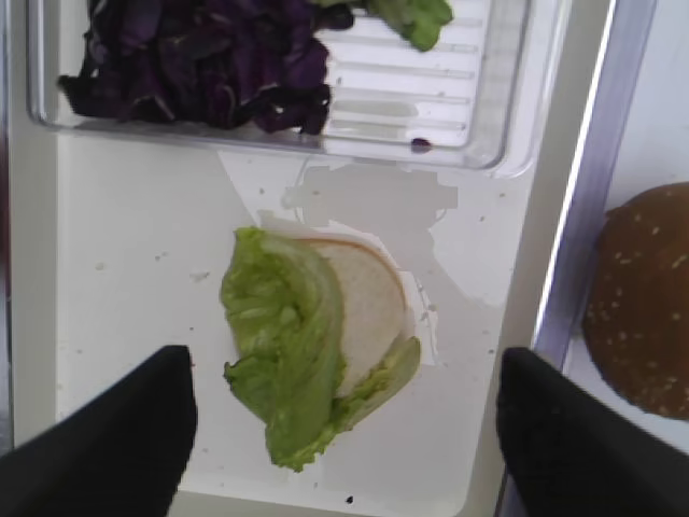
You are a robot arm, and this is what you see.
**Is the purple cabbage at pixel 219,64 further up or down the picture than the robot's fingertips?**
up

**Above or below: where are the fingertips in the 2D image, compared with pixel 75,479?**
above

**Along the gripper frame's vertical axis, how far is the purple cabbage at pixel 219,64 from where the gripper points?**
up by 62 millimeters

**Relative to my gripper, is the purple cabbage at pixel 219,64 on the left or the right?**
left

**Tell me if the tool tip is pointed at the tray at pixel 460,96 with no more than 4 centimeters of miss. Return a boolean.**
false

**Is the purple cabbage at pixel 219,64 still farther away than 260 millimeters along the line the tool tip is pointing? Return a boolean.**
false

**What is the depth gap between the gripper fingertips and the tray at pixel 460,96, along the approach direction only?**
153 millimeters

